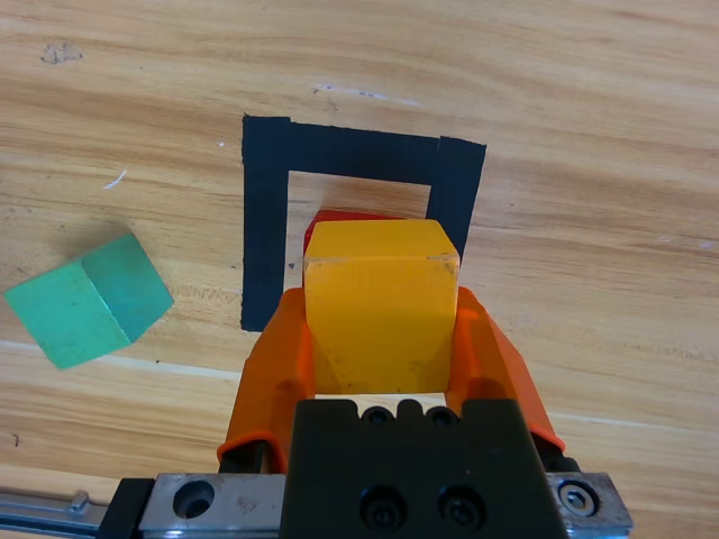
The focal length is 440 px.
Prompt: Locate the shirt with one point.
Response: No shirt in view.

Prompt: Depth estimate for point 197,186, please. Use inches.
Response: 7.8 inches.

Prompt: Find the distance between point 5,184 and the camera. Use inches.
Response: 7.9 inches.

